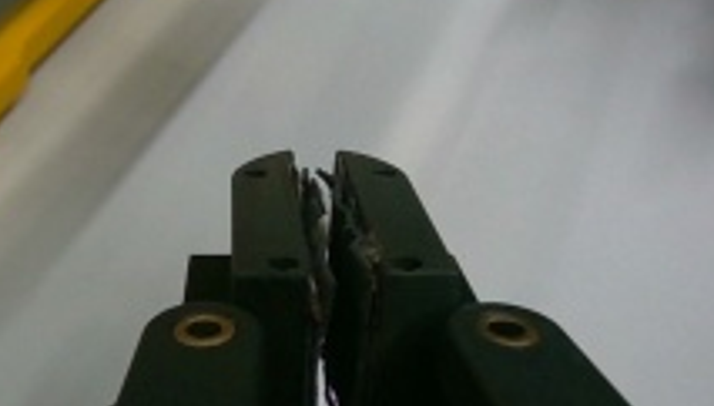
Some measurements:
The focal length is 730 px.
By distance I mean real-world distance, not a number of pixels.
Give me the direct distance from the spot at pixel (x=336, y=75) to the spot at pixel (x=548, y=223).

Just about 9.8 centimetres.

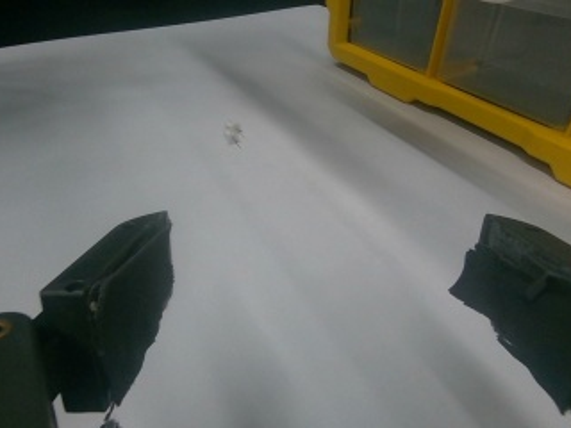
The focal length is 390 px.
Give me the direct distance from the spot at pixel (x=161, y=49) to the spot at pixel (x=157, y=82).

Just about 11.1 centimetres.

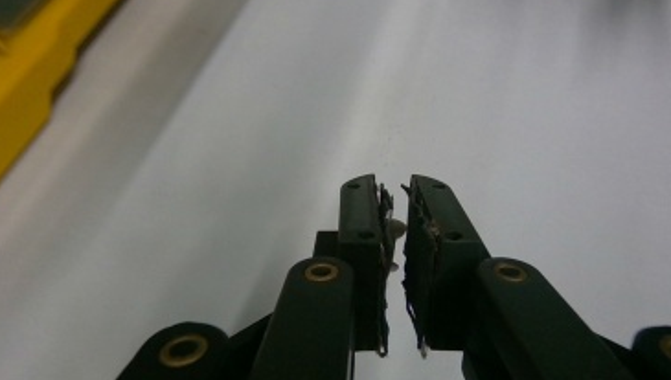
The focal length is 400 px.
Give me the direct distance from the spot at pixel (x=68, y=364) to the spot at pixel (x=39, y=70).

Just about 11.8 centimetres.

